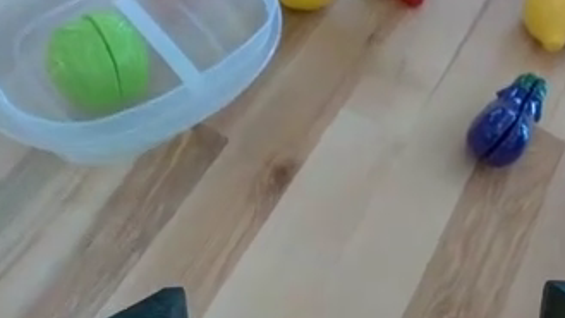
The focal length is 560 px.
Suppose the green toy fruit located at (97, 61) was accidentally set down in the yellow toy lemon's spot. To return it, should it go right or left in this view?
left
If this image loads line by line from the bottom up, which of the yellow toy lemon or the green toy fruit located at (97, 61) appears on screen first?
the green toy fruit
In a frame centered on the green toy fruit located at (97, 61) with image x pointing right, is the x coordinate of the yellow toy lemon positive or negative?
positive
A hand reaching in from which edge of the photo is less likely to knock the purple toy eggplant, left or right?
left
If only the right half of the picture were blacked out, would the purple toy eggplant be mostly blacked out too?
yes
